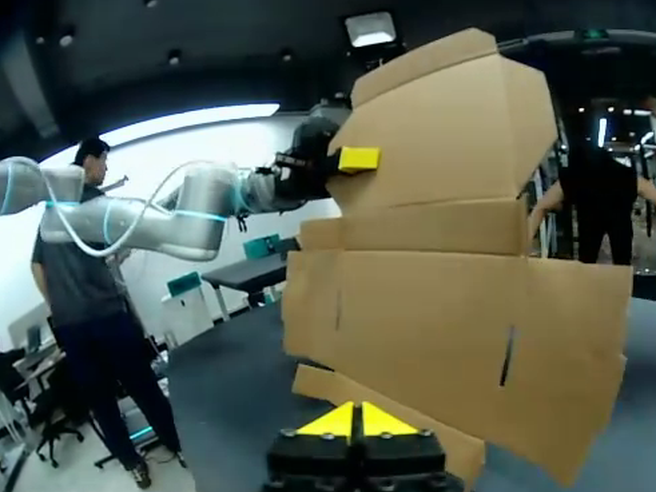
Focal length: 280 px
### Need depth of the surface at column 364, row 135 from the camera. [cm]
29.9 centimetres.

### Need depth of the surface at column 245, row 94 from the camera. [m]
3.113 metres.

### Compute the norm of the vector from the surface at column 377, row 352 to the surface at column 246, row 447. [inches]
7.4 inches.

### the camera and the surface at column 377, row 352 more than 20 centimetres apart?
Yes.

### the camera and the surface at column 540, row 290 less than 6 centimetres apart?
No.

